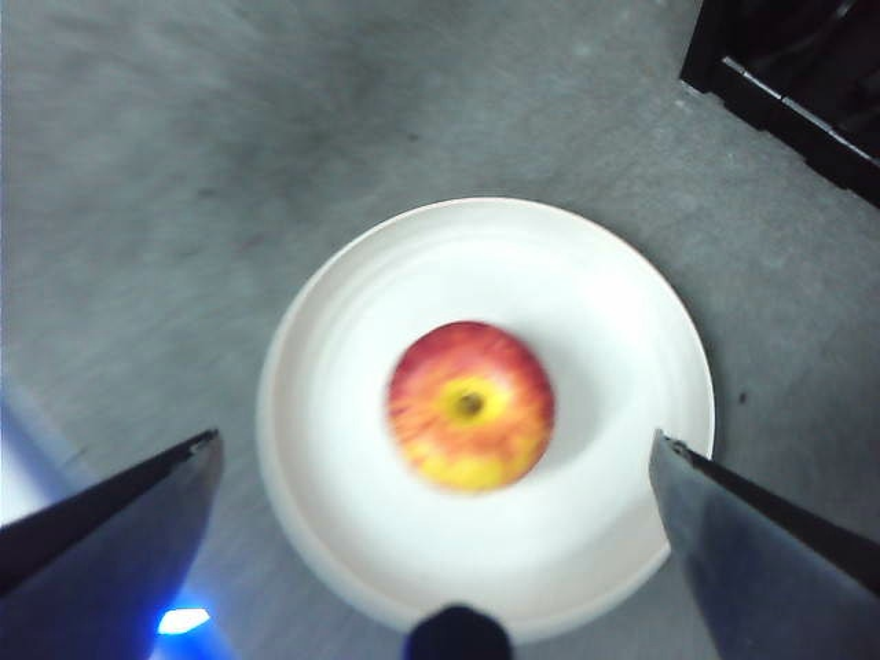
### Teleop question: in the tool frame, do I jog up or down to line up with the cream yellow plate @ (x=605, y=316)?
down

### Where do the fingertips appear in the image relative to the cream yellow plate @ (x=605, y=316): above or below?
below

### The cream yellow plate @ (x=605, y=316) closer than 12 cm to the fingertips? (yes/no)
no

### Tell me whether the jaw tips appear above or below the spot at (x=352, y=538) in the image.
above

